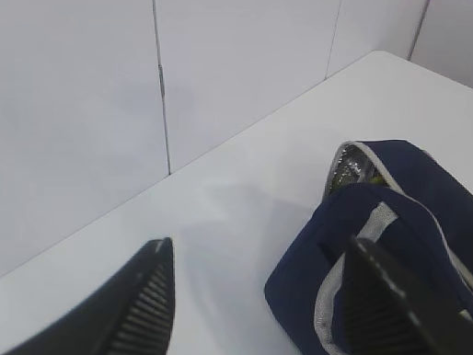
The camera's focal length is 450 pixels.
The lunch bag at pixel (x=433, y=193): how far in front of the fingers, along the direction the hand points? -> 27.8 cm
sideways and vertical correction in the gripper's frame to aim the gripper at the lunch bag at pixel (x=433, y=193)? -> 16.5 cm to the right, 11.4 cm down
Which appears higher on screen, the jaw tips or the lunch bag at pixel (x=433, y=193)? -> the lunch bag at pixel (x=433, y=193)
